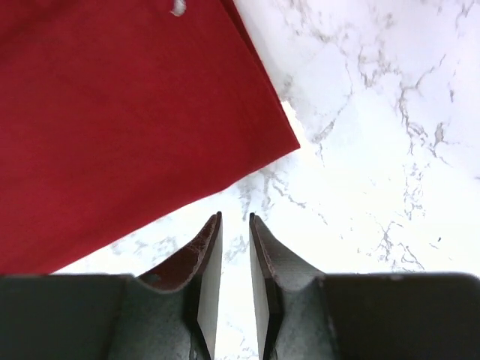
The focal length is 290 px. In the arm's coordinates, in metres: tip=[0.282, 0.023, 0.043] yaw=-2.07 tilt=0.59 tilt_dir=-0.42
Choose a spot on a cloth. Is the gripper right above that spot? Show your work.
Cloth: pixel (139, 108)
Going straight down, the gripper lands at: (238, 197)
Error right in the picture ≈ -0.057 m
Error up in the picture ≈ 0.055 m
Picture right, in the arm's axes = (cos(yaw), sin(yaw)) = (cos(-2.07), sin(-2.07)) = (-0.479, -0.878)
Picture up, in the arm's axes = (-sin(yaw), cos(yaw)) = (0.878, -0.479)
Move = error right · picture right + error up · picture up = -0.057 · (-0.479, -0.878) + 0.055 · (0.878, -0.479) = (0.076, 0.024) m
Goal = tip + move = (0.282, 0.023) + (0.076, 0.024) = (0.358, 0.047) m
Distance to move = √(0.076² + 0.024²) = 0.080 m
Lined up (within 0.02 m)? 0.080 ≥ 0.02, so no
